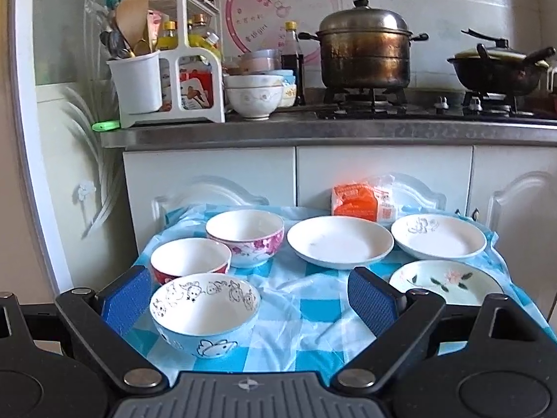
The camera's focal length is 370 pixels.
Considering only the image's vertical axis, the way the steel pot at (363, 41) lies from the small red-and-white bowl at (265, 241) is up.
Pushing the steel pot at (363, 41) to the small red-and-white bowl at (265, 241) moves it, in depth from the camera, closer
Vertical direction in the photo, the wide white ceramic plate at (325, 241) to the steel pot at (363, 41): up.
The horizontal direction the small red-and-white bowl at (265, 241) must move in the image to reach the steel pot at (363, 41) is right.
